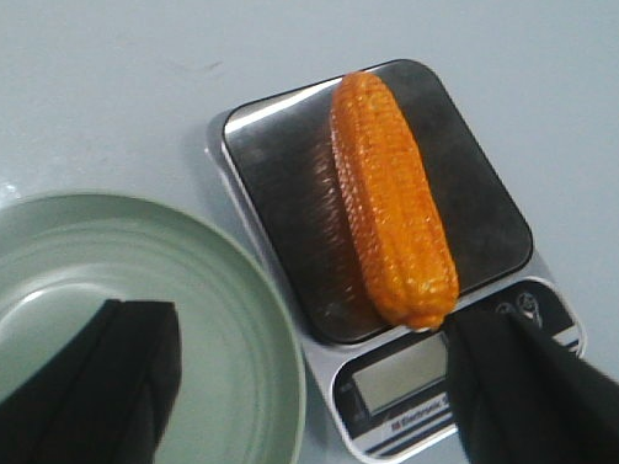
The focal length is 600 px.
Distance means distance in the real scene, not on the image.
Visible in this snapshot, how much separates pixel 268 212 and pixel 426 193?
0.258ft

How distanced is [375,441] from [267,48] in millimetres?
245

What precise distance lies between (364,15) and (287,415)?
272 millimetres

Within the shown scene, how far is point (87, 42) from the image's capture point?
14.45 inches

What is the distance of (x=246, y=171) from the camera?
0.31 m

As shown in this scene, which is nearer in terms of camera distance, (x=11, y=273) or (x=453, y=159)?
(x=11, y=273)

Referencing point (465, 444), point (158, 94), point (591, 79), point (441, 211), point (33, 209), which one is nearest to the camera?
point (465, 444)

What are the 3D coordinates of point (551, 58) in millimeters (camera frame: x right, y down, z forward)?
(174, -125, 428)

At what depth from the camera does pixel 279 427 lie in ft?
0.93

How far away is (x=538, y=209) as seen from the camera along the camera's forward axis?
0.38 m

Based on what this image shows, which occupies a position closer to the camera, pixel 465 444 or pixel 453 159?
pixel 465 444

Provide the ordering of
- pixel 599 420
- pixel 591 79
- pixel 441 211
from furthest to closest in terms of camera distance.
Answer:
pixel 591 79
pixel 441 211
pixel 599 420

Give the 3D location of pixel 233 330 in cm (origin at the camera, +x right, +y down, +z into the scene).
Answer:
(-3.8, 4.9, 30.7)

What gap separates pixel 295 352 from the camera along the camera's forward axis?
0.943 ft

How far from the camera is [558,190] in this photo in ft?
1.27

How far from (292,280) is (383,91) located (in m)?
0.10

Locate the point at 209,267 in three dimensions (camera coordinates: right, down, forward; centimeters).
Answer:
(-5.1, 1.8, 31.3)

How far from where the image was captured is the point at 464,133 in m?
0.34

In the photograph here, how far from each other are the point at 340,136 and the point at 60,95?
0.17 meters

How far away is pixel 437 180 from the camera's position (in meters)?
0.33

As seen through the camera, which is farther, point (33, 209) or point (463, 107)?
point (463, 107)

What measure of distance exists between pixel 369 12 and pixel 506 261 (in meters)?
0.20

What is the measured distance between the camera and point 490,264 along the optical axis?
0.32 metres
